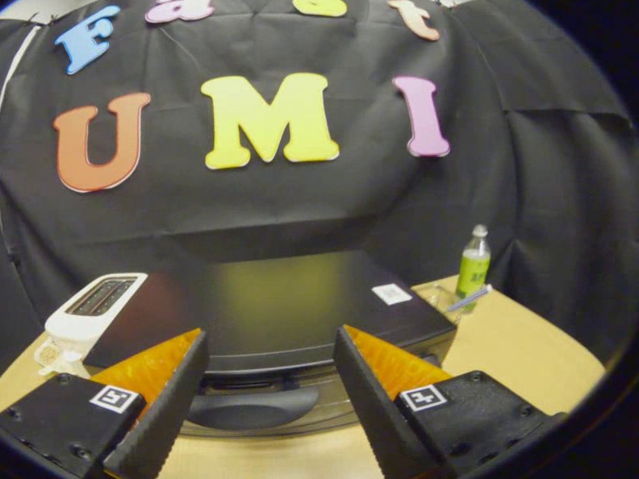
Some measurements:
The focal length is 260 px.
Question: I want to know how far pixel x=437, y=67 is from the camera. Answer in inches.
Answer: 24.7 inches

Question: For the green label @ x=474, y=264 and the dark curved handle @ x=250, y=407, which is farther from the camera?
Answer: the green label

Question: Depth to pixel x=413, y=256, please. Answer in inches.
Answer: 30.6 inches

